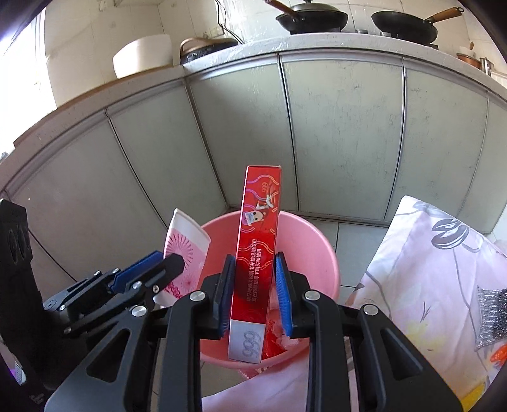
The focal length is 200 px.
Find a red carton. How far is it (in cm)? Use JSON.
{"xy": [261, 193], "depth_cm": 12.5}
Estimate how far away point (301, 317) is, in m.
0.070
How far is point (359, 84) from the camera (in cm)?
43.7
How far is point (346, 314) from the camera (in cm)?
7.1
